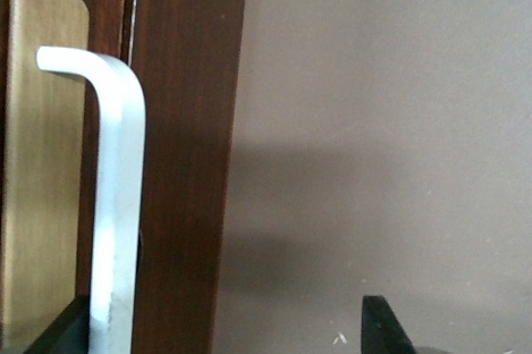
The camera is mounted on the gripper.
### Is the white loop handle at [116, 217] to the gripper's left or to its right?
left

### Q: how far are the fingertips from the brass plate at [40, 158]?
3.5 in

